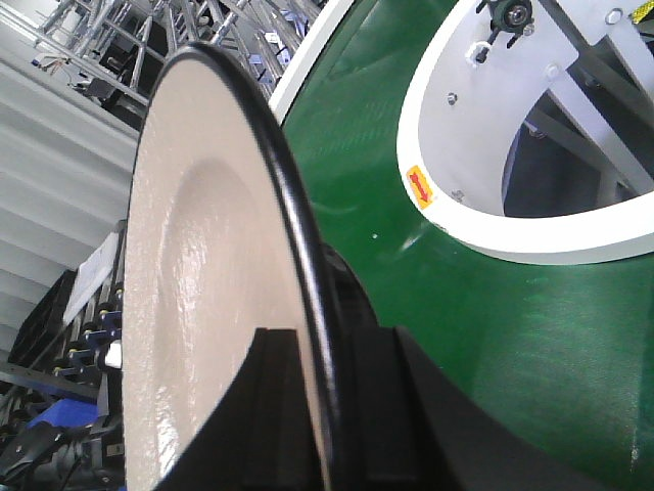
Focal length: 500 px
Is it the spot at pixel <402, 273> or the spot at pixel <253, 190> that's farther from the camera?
The spot at pixel <402, 273>
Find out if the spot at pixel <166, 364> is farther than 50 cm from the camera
No
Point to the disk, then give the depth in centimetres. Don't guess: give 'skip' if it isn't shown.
<205, 286>, 20.8 cm
